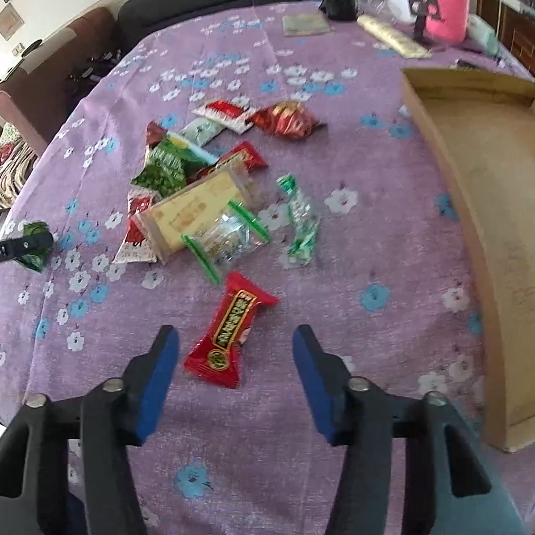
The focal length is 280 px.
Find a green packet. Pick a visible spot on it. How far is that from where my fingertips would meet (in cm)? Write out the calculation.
Where the fingertips would meet: at (238, 335), depth ≈ 12.9 cm
Green packet: at (236, 234), depth ≈ 18.2 cm
Ahead = object depth - fingertip depth = 18.2 - 12.9 = 5.3 cm
Right of the fingertips ≈ -0.1 cm
Down from the fingertips ≈ -5.3 cm
Straight-line distance = √(ahead² + right² + down²) = √(5.3² + (-0.1)² + (-5.3)²) = 7.5 cm
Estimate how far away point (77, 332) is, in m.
0.20
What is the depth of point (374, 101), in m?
0.22
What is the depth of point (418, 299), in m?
0.14
